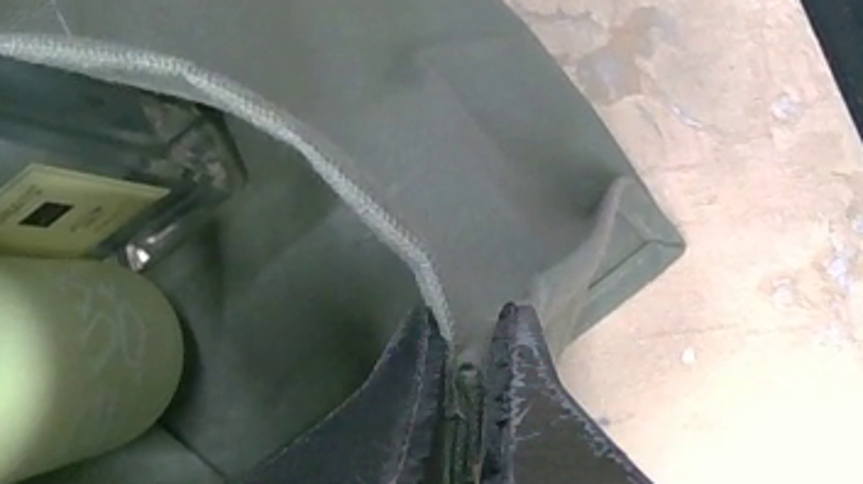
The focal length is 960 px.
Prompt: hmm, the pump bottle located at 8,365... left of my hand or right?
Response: Left, as far as I can tell.

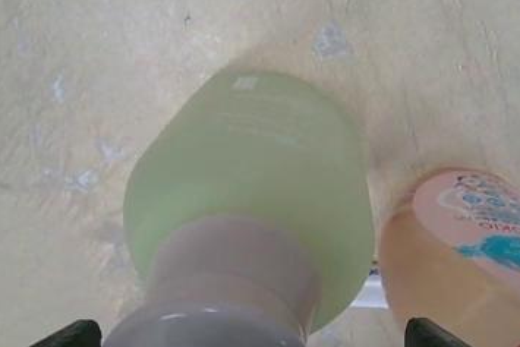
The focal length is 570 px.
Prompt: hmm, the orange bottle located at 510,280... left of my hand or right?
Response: Right, as far as I can tell.

